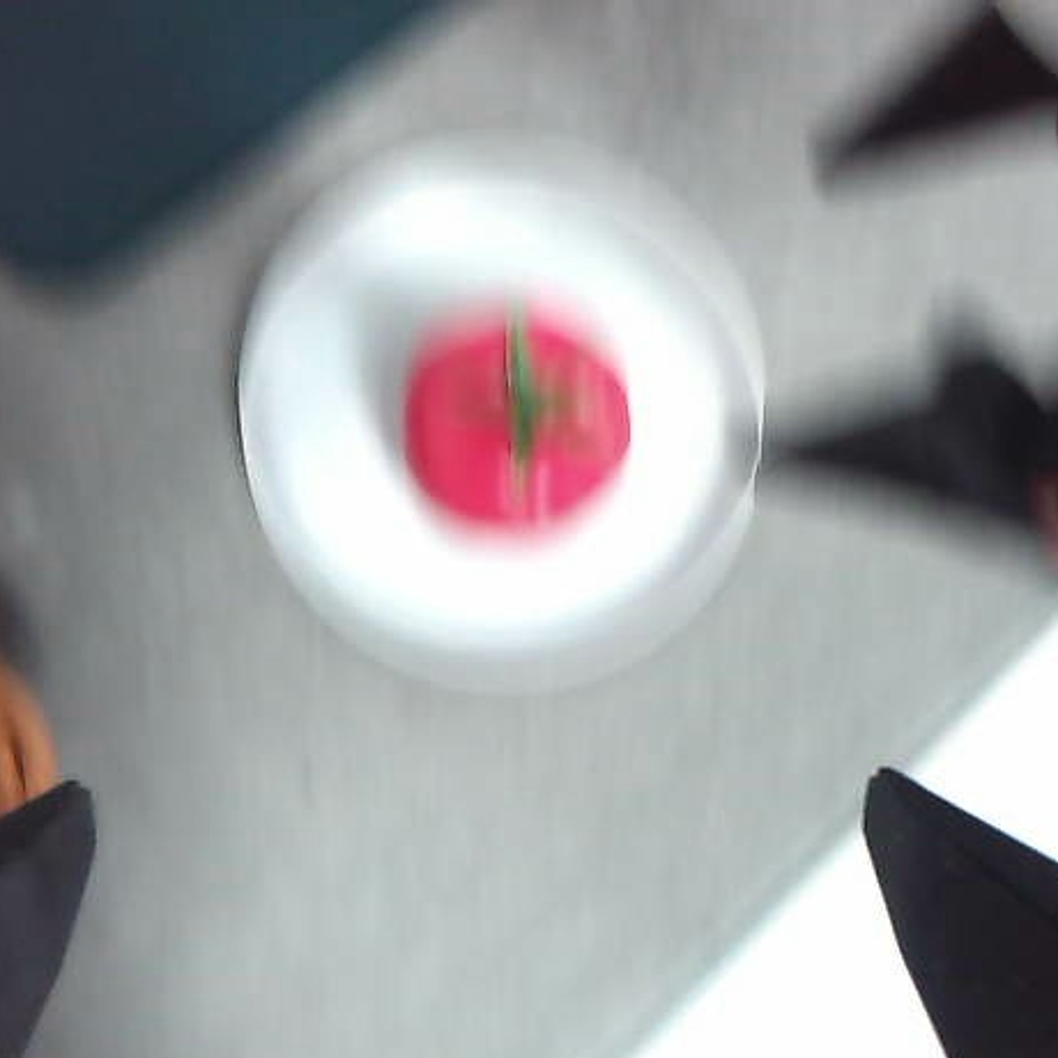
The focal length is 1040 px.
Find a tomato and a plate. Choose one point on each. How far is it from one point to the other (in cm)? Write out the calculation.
Tomato: at (516, 403), depth ≈ 35.1 cm
Plate: at (470, 219), depth ≈ 37.9 cm
Offset in the image plane ≈ 7.3 cm
Depth offset = 37.9 − 35.1 = 2.8 cm
Total distance = √(offset in the image plane² + depth offset²) = √(7.3² + 2.8²) = 7.8 cm
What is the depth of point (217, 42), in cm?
37.3
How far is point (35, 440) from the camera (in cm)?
36.3
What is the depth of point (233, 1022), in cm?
36.7
